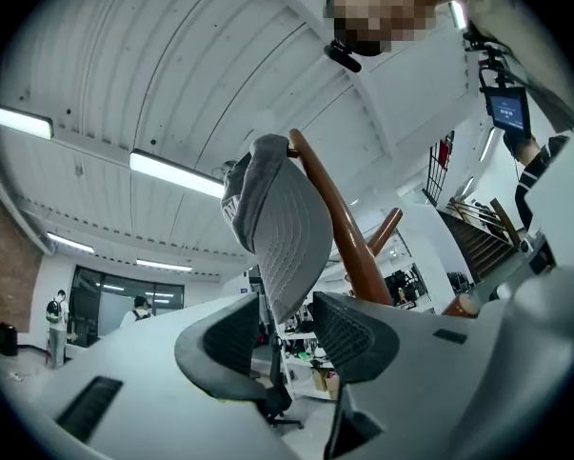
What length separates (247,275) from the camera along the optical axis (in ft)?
18.889

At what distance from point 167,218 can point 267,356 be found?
3983 millimetres

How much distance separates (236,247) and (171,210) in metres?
1.645

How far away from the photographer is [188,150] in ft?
3.962

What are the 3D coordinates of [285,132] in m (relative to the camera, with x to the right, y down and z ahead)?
(-0.019, -1.018, 1.329)

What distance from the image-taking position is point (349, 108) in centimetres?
118.6

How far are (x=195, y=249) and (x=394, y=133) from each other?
4.017 m

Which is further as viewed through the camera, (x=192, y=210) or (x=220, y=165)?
(x=192, y=210)

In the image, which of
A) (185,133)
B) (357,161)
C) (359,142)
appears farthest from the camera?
(357,161)

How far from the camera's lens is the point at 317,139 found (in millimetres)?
1470

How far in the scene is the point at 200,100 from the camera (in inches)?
33.76

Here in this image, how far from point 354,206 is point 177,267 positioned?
3.973m

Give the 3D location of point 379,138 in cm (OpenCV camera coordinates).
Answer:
(126.6, -123.9, 156.1)

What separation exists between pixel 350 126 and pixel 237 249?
10.437 ft

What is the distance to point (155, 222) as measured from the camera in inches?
74.66

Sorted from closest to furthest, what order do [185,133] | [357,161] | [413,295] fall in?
1. [185,133]
2. [413,295]
3. [357,161]

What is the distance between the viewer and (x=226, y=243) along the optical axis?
2.958 m

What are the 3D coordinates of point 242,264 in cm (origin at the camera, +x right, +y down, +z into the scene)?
(-124.4, 96.2, 387.0)

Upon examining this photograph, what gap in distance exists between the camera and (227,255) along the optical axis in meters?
3.506

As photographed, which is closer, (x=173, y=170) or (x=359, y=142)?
(x=173, y=170)

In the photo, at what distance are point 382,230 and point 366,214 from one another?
9.914ft

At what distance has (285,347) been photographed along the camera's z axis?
72.01 inches
